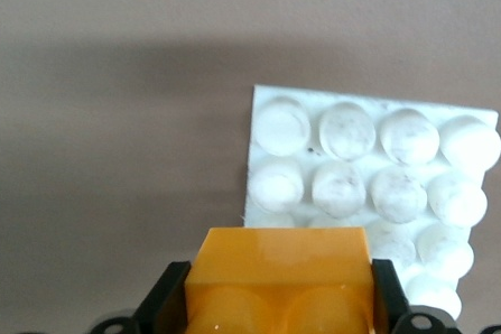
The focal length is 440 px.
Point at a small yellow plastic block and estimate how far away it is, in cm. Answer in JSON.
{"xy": [285, 295], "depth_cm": 13.8}
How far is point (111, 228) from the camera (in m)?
0.247
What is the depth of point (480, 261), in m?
0.259
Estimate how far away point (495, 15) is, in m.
0.219
